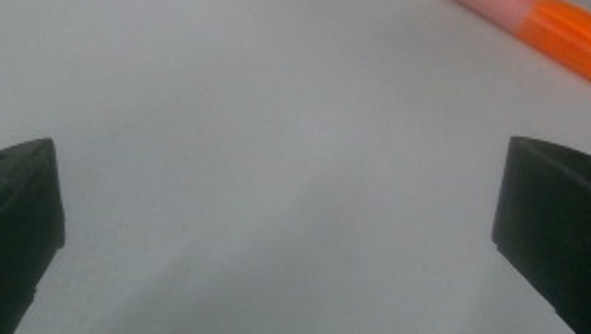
Figure out whether the spot at (106, 276) or the spot at (301, 178) is nearer the camera.

The spot at (106, 276)

Please report the distance between the lens and the spot at (294, 68). A rough figure will do.

Around 194 millimetres

Locate a highlighter and estimate the distance from the camera (millimeters).

(507, 3), 223 millimetres

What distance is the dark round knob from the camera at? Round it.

Not in view

